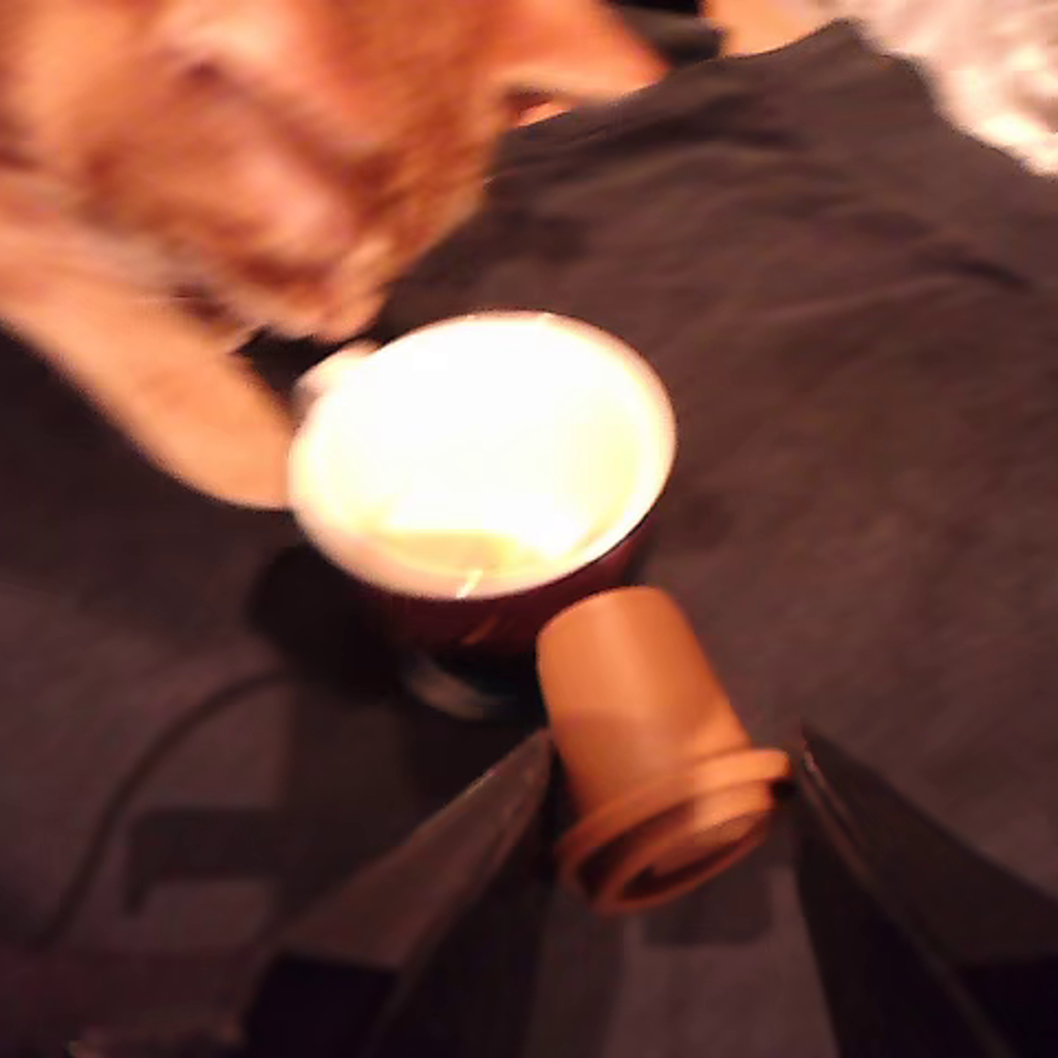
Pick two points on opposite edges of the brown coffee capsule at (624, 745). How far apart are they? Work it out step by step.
Real size ≈ 3.8 cm
Opposite edges: (543, 632), (715, 871)
Apparent size = √((715 - 543)² + (871 - 632)²) = 294 px
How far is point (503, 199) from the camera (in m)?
0.399
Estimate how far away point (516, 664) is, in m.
0.239
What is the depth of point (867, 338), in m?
0.347
